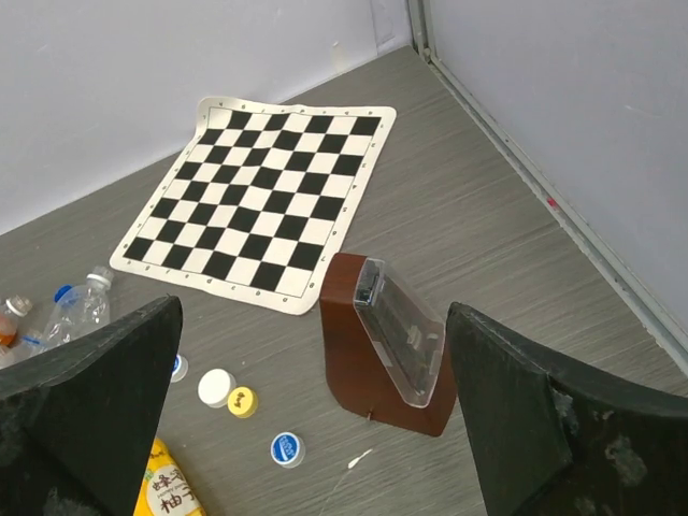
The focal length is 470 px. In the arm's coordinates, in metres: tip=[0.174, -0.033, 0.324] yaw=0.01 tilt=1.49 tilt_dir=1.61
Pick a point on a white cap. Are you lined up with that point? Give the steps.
White cap: pixel (217, 382)
Going straight down, the gripper lands at: (432, 478)
Offset right in the image ≈ -0.213 m
Offset up in the image ≈ 0.102 m
Image right, in the arm's axes = (cos(yaw), sin(yaw)) = (cos(0.01), sin(0.01)) = (1.000, 0.010)
Image up, in the arm's axes = (-sin(yaw), cos(yaw)) = (-0.010, 1.000)
Move = offset right * image right + offset up * image up = -0.213 * (1.000, 0.010) + 0.102 * (-0.010, 1.000) = (-0.214, 0.100) m
New position = tip + move = (0.174, -0.033) + (-0.214, 0.100) = (-0.040, 0.067) m
Distance to move = sqrt((-0.214)^2 + 0.100^2) = 0.236 m
Lined up (within 0.02 m)? 0.236 >= 0.02, so no
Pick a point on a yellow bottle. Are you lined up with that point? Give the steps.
Yellow bottle: pixel (163, 493)
Going straight down, the gripper lands at: (432, 478)
Offset right in the image ≈ -0.230 m
Offset up in the image ≈ -0.011 m
Image right, in the arm's axes = (cos(yaw), sin(yaw)) = (cos(0.01), sin(0.01)) = (1.000, 0.010)
Image up, in the arm's axes = (-sin(yaw), cos(yaw)) = (-0.010, 1.000)
Move = offset right * image right + offset up * image up = -0.230 * (1.000, 0.010) + (-0.011) * (-0.010, 1.000) = (-0.230, -0.013) m
New position = tip + move = (0.174, -0.033) + (-0.230, -0.013) = (-0.056, -0.046) m
Distance to move = sqrt((-0.230)^2 + (-0.013)^2) = 0.230 m
Lined up (within 0.02 m)? 0.230 >= 0.02, so no
